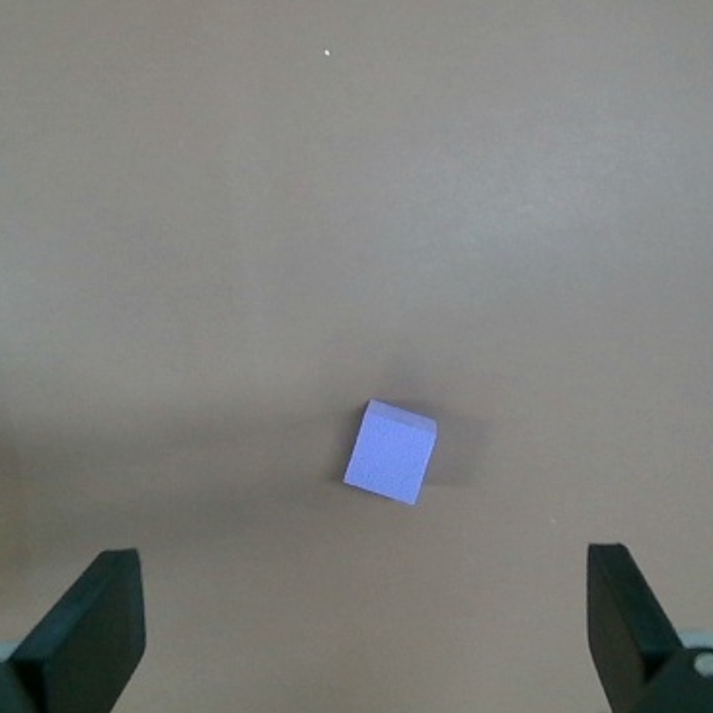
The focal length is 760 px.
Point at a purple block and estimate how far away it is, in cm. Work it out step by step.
Pixel: (396, 443)
Endpoints: (357, 440), (427, 464)
Apparent size = √((427 - 357)² + (464 - 440)²) = 74 px
Real size ≈ 5.9 cm
Distance = focal length × real size / apparent size = 760 × 5.9 / 74 = 60.6 cm
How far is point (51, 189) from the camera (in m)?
0.66
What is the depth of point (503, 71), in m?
0.65
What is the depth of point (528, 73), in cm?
64.8
